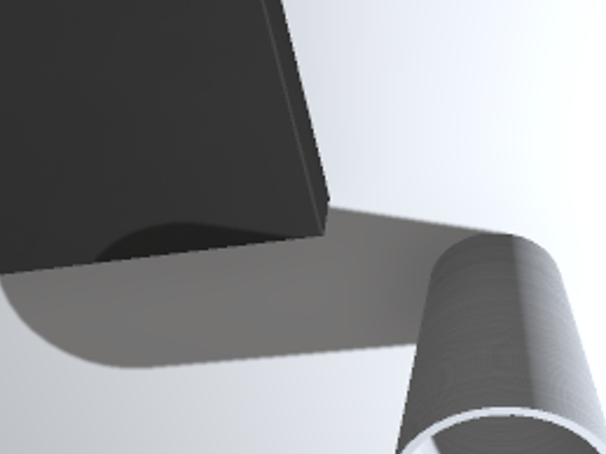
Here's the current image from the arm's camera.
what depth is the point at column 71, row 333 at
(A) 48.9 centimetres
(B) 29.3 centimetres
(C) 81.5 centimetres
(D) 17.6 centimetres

A

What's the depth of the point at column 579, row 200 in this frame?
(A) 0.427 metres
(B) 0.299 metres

A

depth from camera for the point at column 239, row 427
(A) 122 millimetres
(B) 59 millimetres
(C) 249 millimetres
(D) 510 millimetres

D

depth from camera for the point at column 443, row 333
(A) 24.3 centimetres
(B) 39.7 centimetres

B

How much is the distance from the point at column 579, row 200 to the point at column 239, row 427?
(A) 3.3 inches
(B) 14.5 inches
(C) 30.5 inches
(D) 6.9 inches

D

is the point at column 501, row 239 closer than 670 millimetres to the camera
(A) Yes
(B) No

A

